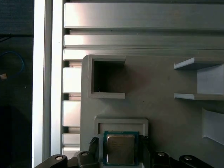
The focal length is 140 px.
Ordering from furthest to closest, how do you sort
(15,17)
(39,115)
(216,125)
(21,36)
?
(15,17)
(21,36)
(39,115)
(216,125)

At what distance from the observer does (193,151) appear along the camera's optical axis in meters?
0.16

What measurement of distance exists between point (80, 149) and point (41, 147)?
0.05 metres

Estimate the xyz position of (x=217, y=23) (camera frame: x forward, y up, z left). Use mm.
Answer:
(173, 75, -130)

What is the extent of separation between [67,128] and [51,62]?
0.08 meters

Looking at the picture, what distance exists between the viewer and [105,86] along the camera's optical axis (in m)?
0.16

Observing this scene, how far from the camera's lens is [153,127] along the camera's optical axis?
16.2cm

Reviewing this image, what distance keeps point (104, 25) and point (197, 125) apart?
0.16m

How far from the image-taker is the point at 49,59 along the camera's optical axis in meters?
0.17

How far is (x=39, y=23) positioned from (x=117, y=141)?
0.17 m

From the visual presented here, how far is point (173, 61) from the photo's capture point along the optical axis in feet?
0.54

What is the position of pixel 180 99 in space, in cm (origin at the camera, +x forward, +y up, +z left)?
(16.3, -1.8, -8.0)

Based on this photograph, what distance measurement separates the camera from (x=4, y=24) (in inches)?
41.47

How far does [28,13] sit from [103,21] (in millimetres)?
1167

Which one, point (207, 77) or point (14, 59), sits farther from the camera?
point (14, 59)

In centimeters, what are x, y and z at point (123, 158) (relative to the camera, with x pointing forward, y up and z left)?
(14.7, -7.9, -1.2)

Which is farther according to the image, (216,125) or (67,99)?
(67,99)

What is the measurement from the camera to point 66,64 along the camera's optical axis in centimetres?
17.6

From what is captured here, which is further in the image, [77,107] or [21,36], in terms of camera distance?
[21,36]

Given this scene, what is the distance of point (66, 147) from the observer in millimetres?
169

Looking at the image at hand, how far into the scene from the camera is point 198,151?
16.2cm

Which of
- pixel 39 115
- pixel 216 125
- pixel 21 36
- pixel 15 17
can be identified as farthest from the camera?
pixel 15 17

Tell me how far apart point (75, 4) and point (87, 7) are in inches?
0.61
